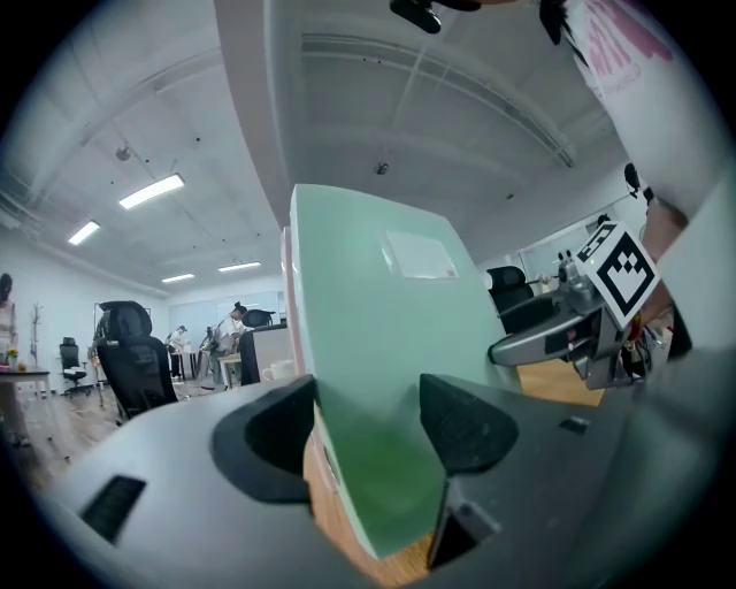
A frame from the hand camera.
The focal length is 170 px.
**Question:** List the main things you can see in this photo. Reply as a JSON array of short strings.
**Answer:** ["pale green folder", "gripper jaws", "second gripper with a black and white square marker", "office chairs", "ceiling lights", "people in the background", "white mug", "wooden surface"]

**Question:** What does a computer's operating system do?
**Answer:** It manages the hardware and runs programs.

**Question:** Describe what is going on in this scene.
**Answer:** A gripper with dark jaws is at a pale green folder or booklet standing upright in front of the camera. Behind it is a bright office with a white ceiling, black office chairs and people near tables. On the right, another gripper carries a black and white square marker.

**Question:** what is distance between the spot at pixel (x=460, y=207) and the green folder near (x=368, y=298)
No need to be exact.
**Answer:** around 5.3 meters

**Question:** Going by depth from the camera, is the green folder near (x=368, y=298) the nearer one relative to the spot at pixel (x=266, y=245)?
**Answer:** yep

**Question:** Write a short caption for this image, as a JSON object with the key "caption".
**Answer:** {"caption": "A gripper at work in a bright, busy office"}

